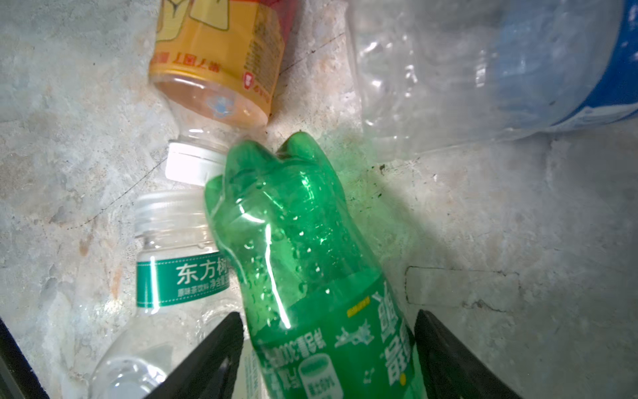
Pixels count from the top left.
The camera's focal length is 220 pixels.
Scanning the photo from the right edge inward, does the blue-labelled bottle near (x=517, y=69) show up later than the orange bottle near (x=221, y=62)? No
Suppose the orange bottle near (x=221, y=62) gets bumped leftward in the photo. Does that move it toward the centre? No
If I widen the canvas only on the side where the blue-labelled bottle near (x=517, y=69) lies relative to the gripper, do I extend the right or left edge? Right
